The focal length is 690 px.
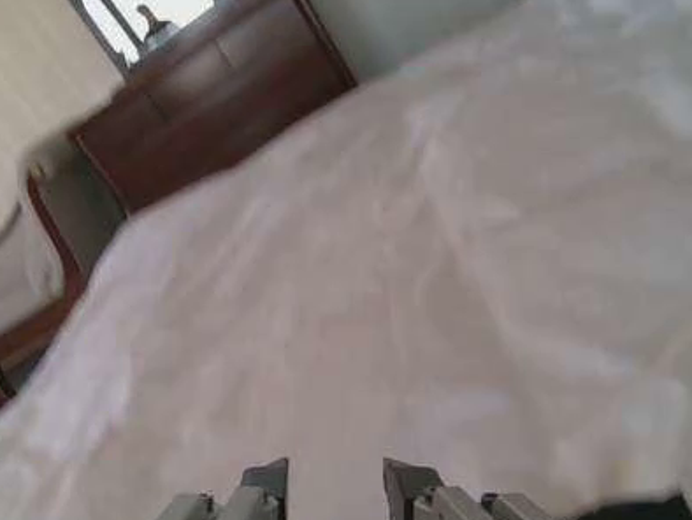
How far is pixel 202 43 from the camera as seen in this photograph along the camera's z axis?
2.768 m

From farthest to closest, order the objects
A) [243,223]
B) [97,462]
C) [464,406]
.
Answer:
[243,223], [97,462], [464,406]

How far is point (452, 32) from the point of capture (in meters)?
3.197

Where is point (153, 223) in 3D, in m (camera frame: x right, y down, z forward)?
(-0.390, -0.072, 1.387)

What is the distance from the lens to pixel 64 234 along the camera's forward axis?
2.803 m

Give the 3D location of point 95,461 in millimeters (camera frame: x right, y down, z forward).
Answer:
(-225, 181, 593)

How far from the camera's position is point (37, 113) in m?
3.297

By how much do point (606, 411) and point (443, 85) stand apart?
0.791 meters

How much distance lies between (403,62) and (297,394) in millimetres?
2895

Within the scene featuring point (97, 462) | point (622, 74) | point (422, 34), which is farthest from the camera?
point (422, 34)

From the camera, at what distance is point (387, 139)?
969 mm

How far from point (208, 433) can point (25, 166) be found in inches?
97.07

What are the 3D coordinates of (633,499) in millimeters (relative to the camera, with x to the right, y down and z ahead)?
(128, 107, 305)

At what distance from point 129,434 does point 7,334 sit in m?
1.209

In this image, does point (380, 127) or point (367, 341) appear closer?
point (367, 341)

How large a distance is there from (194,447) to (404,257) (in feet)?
0.805

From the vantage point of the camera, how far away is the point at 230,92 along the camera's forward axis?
2836 millimetres

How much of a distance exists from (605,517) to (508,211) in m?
0.318

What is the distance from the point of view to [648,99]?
0.619 metres

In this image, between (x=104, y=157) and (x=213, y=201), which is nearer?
(x=213, y=201)

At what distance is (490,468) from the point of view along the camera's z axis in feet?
1.205

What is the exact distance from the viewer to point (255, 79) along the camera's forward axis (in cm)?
282.2

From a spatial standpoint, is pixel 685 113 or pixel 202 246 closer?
pixel 685 113
